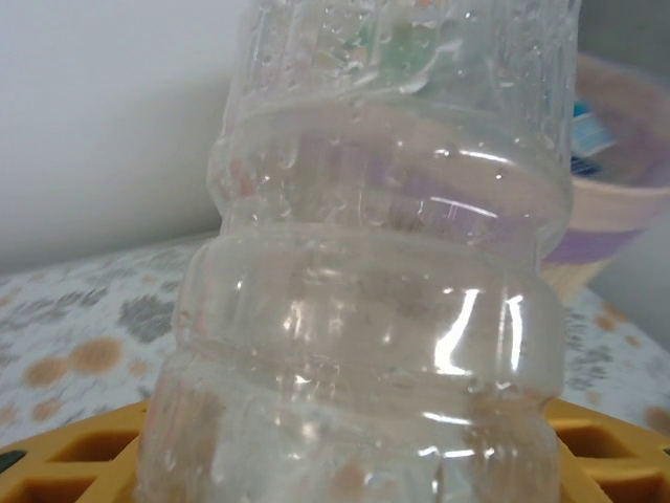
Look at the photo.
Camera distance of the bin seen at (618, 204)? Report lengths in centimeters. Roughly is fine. 15 centimeters
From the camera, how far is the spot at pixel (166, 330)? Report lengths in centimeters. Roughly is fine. 42 centimeters
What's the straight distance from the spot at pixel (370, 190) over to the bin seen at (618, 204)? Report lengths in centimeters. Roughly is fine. 10 centimeters
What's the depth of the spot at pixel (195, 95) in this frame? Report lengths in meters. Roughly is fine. 0.46 meters
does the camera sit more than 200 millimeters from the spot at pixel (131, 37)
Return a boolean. true
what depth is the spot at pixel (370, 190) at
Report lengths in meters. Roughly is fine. 0.11 meters
